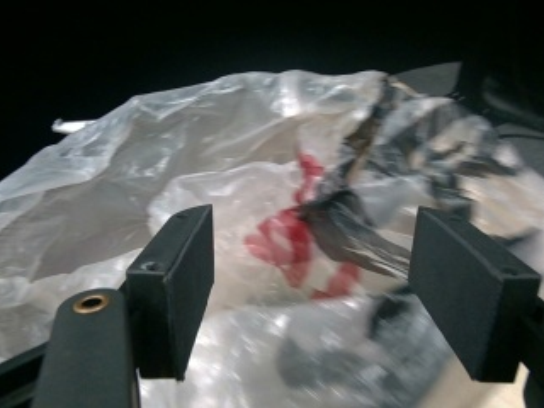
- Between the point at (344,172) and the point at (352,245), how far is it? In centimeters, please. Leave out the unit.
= 4.1
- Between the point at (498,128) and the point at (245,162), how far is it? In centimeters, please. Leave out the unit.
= 168.0
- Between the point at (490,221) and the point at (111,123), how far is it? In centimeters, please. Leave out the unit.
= 21.6
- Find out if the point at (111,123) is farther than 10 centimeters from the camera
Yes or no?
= Yes
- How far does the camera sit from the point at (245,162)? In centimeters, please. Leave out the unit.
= 24.8
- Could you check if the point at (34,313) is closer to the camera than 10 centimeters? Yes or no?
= No
